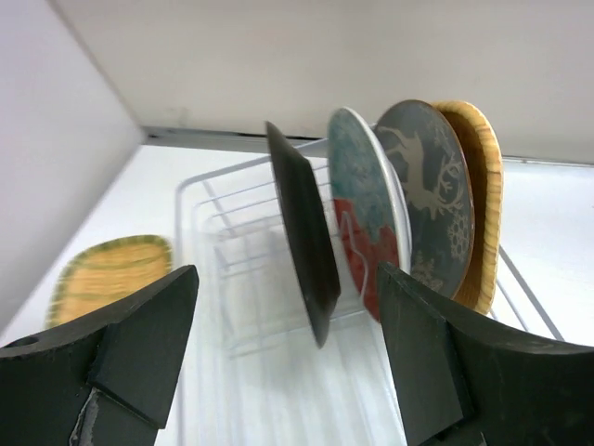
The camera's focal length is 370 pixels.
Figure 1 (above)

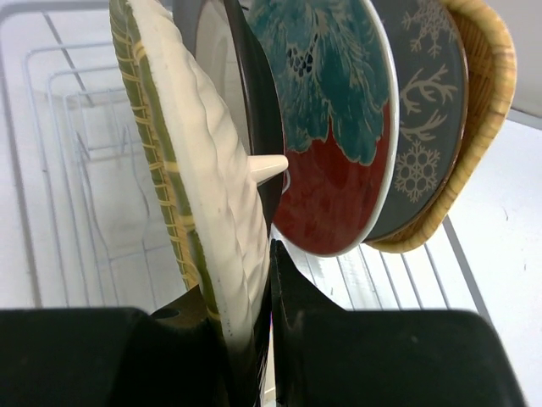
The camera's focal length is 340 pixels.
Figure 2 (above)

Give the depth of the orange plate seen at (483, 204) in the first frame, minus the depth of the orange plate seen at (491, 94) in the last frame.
8.1cm.

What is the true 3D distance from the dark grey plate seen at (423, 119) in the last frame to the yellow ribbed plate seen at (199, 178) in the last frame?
20.7cm.

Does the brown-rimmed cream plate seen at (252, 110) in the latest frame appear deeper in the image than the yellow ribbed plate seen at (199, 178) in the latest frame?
Yes.

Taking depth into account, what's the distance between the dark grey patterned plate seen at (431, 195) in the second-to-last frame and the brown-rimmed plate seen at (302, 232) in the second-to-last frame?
13.0cm.

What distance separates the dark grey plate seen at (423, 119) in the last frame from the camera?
22.8cm.

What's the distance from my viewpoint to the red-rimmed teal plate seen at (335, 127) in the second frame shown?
23.8cm.

